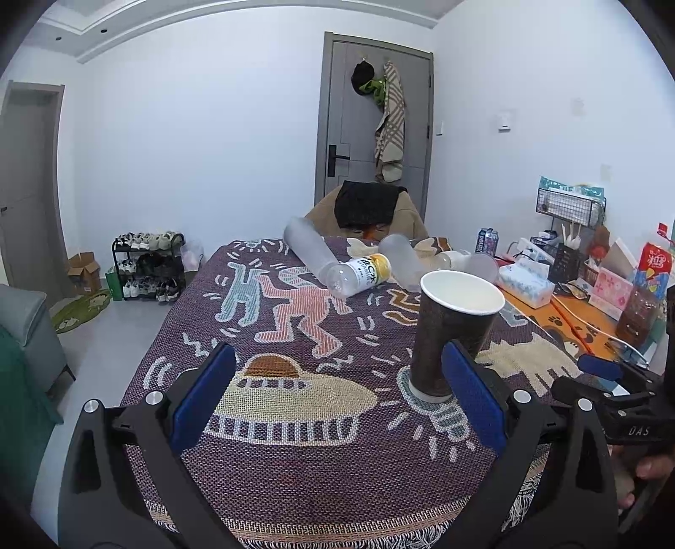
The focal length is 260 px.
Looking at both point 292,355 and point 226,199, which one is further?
point 226,199

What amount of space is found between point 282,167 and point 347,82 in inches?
31.92

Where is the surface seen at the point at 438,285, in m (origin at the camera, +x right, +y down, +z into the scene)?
(0.104, 0.015, 0.253)

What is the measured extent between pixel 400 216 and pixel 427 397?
3.015 ft

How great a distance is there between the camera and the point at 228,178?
66.51 inches

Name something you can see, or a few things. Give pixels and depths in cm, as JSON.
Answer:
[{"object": "patterned purple blanket", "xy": [295, 465], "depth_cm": 18.4}, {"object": "yellow label", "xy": [359, 274], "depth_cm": 46.7}, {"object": "dark brown paper cup", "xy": [447, 334], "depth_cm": 21.4}]

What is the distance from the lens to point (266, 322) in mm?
396

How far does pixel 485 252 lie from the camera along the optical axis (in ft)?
2.188

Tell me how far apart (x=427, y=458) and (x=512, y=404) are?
0.192 m

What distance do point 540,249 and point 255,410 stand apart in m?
0.976

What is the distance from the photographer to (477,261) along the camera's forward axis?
505mm

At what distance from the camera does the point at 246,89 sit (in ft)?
4.760

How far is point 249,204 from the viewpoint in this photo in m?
1.795

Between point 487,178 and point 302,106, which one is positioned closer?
point 487,178

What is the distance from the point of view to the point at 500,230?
3.920 feet

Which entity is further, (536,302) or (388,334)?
(536,302)

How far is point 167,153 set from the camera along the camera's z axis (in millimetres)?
1505

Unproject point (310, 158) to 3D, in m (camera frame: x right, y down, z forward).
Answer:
(-0.196, -0.804, 1.746)
